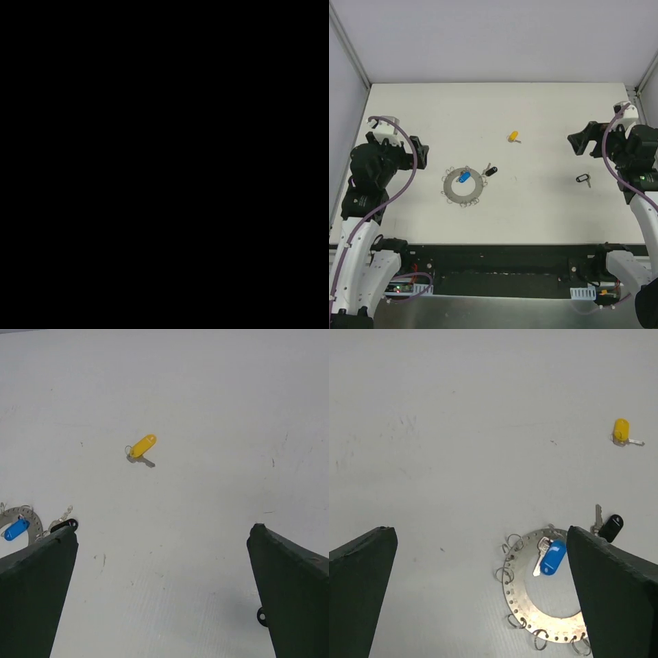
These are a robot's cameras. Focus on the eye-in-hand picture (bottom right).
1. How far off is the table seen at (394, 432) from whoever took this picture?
The depth is 431 millimeters.
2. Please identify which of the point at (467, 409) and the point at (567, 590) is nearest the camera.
The nearer one is the point at (567, 590).
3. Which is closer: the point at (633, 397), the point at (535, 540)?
The point at (535, 540), by the look of it.
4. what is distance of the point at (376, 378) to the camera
Maybe 467 millimeters.
